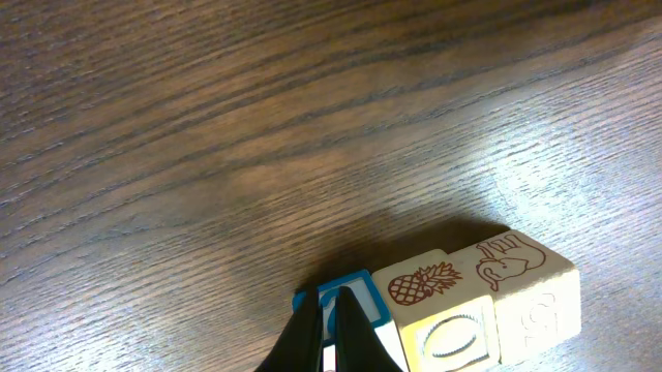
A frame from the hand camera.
Query: What distance separates the pale yellowish block at (440,304) from the camera?
1) 20.4 cm
2) 10.4 cm
Result: 2
Query: What direction, left or right, puts the gripper in line with the pale yellowish block at (440,304)?
1) left
2) right
Result: 2
